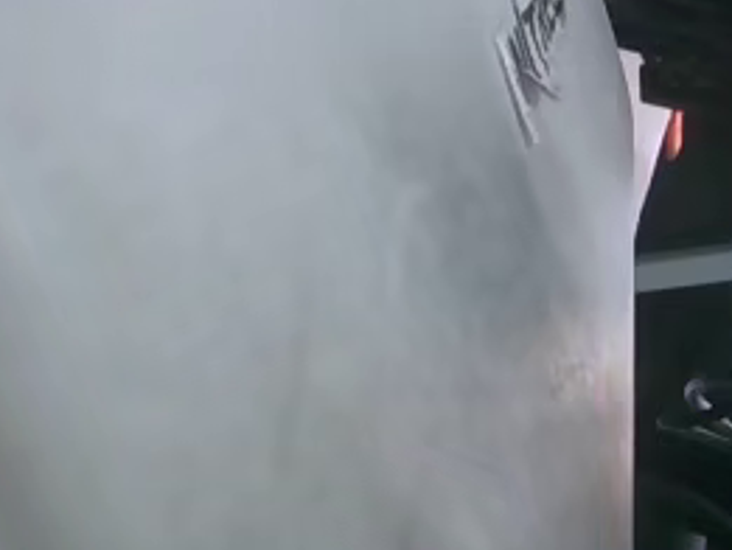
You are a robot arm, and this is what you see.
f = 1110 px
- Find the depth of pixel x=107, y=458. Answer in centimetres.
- It's roughly 8.2 cm from the lens.
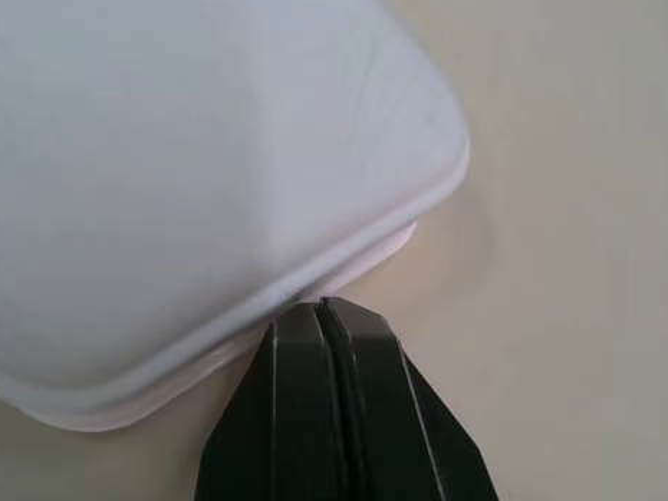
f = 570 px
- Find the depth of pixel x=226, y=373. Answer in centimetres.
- It's roughly 8.5 cm from the lens.
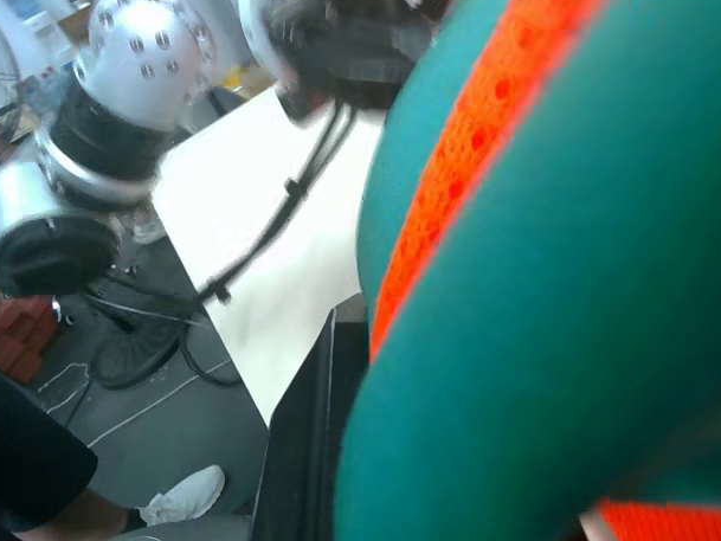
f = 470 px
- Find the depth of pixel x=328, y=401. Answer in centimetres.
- It's roughly 6.7 cm from the lens.
